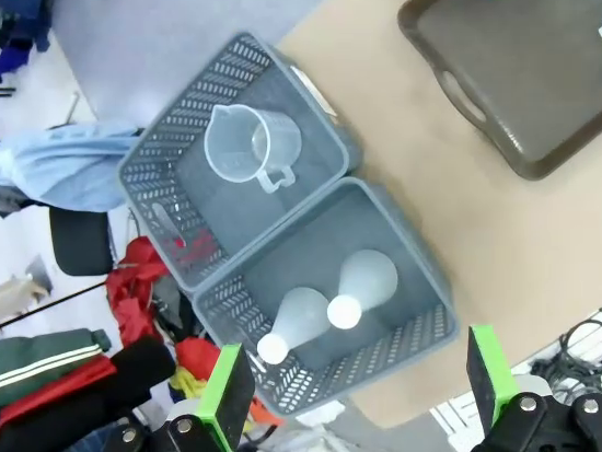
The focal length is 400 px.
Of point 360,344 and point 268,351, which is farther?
point 360,344

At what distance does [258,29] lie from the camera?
1506mm

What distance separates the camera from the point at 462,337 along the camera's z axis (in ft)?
1.772

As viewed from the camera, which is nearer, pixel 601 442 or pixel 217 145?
pixel 601 442

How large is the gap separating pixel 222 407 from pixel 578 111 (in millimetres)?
531

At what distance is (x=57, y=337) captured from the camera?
1.086 metres

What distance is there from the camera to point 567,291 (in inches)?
18.39

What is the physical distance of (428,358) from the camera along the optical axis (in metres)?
0.567

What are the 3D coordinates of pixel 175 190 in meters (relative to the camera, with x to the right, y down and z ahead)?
(-0.211, -0.059, 0.648)

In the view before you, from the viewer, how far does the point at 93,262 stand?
153.8cm

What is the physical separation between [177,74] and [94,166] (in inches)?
23.90

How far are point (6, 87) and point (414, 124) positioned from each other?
3.175 metres

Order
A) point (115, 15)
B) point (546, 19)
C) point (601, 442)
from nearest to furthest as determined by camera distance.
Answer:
point (601, 442)
point (546, 19)
point (115, 15)

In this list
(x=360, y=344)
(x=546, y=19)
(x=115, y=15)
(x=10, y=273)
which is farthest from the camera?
(x=10, y=273)

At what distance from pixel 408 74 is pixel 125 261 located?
1664 millimetres

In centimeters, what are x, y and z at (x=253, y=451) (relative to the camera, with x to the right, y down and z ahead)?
(-27.4, 122.6, 192.7)

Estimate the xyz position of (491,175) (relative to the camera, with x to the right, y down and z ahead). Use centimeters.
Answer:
(25.2, -6.8, 48.4)

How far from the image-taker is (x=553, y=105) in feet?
1.404

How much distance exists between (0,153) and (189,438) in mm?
1563

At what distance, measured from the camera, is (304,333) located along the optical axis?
0.520 m

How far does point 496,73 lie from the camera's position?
45.0cm

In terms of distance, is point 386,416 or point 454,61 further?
point 386,416

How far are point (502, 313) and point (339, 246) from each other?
259mm
